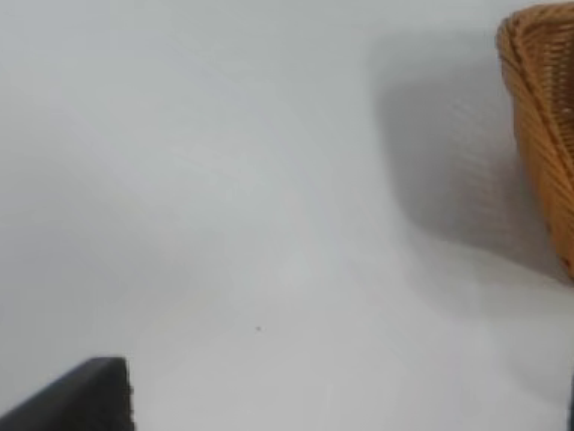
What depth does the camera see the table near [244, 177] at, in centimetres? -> 49.8 centimetres
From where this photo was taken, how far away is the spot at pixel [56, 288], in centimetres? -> 44.3 centimetres
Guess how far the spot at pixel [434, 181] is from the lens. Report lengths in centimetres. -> 49.7 centimetres
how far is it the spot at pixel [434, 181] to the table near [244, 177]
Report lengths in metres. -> 0.122 metres
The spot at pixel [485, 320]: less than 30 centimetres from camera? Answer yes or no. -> No
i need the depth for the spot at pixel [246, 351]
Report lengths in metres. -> 0.417 metres
